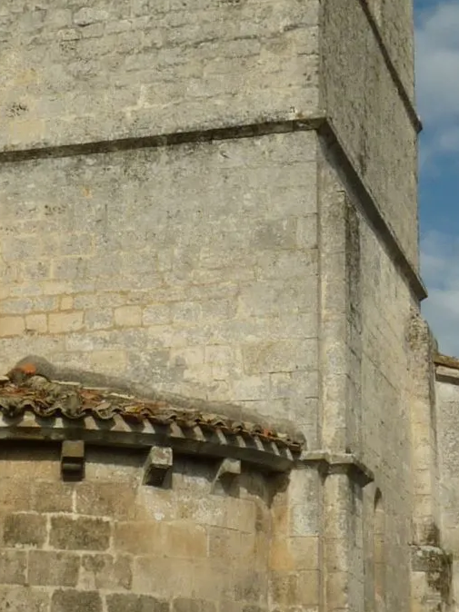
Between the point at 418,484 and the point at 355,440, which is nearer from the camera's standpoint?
the point at 355,440

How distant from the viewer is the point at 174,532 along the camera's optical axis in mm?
10923

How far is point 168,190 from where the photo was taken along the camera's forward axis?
13130 millimetres

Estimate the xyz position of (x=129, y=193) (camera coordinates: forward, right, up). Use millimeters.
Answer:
(13210, -883, 990)

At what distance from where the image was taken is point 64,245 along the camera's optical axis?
13190 millimetres

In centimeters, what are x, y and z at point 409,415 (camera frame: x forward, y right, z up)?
(1551, 185, -113)

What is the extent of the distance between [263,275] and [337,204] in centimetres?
95

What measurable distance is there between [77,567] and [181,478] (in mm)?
1049

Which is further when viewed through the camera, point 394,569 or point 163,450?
point 394,569

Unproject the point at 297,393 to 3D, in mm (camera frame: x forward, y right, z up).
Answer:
(12075, 547, -706)

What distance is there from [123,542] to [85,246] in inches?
130

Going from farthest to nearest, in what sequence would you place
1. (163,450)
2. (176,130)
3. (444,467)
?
1. (444,467)
2. (176,130)
3. (163,450)

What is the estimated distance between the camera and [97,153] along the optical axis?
44.1 ft

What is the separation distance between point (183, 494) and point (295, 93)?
3954 millimetres

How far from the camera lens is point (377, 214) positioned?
48.8 feet

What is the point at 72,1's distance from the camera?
14.1 meters

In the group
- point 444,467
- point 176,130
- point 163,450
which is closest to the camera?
point 163,450

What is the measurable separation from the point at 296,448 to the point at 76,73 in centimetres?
429

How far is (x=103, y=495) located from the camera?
10.8 meters

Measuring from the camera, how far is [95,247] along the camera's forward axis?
13099 mm

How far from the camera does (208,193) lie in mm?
12994

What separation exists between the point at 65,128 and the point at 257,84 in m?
1.80

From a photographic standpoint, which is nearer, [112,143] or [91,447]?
[91,447]
